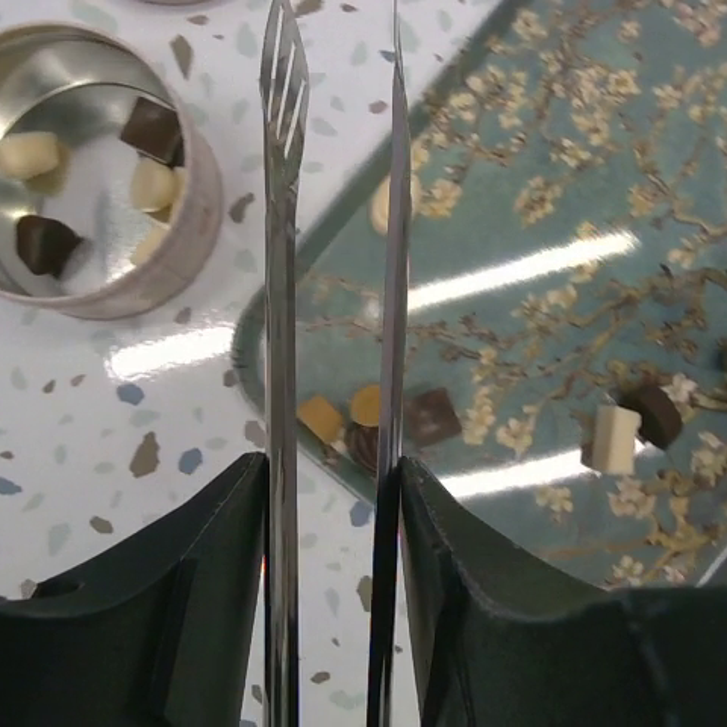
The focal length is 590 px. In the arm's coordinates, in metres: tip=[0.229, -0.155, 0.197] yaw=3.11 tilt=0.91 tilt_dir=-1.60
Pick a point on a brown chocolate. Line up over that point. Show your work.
Brown chocolate: at (46, 241)
Going straight down, the gripper lands at: (345, 435)
Gap right in the picture ≈ -0.155 m
Gap up in the picture ≈ 0.100 m
Picture right, in the arm's axes = (cos(yaw), sin(yaw)) = (cos(3.11), sin(3.11)) = (-1.000, 0.032)
Picture up, in the arm's axes = (-sin(yaw), cos(yaw)) = (-0.032, -1.000)
Move = gap right × picture right + gap up × picture up = -0.155 × (-1.000, 0.032) + 0.100 × (-0.032, -1.000) = (0.152, -0.105) m
Goal = tip + move = (0.229, -0.155) + (0.152, -0.105) = (0.381, -0.260) m
Length of the move = √(0.152² + (-0.105)²) = 0.185 m
Lined up before moving (within 0.02 m)? 0.185 ≥ 0.02, so no
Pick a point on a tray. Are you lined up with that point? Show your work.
Tray: at (624, 159)
Going straight down, the gripper lands at: (345, 435)
Gap right in the picture ≈ 0.158 m
Gap up in the picture ≈ 0.155 m
Picture right, in the arm's axes = (cos(yaw), sin(yaw)) = (cos(3.11), sin(3.11)) = (-1.000, 0.032)
Picture up, in the arm's axes = (-sin(yaw), cos(yaw)) = (-0.032, -1.000)
Move = gap right × picture right + gap up × picture up = 0.158 × (-1.000, 0.032) + 0.155 × (-0.032, -1.000) = (-0.163, -0.150) m
Goal = tip + move = (0.229, -0.155) + (-0.163, -0.150) = (0.066, -0.305) m
Length of the move = √((-0.163)² + (-0.150)²) = 0.222 m
Lined up (within 0.02 m)? 0.222 ≥ 0.02, so no
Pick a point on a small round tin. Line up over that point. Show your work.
Small round tin: at (70, 82)
Going straight down, the gripper lands at: (345, 435)
Gap right in the picture ≈ -0.151 m
Gap up in the picture ≈ 0.192 m
Picture right, in the arm's axes = (cos(yaw), sin(yaw)) = (cos(3.11), sin(3.11)) = (-1.000, 0.032)
Picture up, in the arm's axes = (-sin(yaw), cos(yaw)) = (-0.032, -1.000)
Move = gap right × picture right + gap up × picture up = -0.151 × (-1.000, 0.032) + 0.192 × (-0.032, -1.000) = (0.145, -0.197) m
Goal = tip + move = (0.229, -0.155) + (0.145, -0.197) = (0.374, -0.352) m
Length of the move = √(0.145² + (-0.197)²) = 0.245 m
Lined up before moving (within 0.02 m)? 0.245 ≥ 0.02, so no
